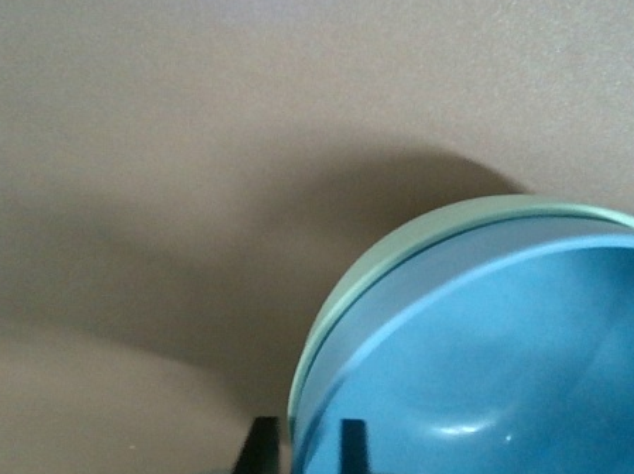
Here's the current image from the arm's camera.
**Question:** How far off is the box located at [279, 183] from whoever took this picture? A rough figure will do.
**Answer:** no box visible

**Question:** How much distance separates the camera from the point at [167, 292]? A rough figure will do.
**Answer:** 20 cm

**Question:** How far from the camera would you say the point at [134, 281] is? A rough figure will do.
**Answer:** 20 cm

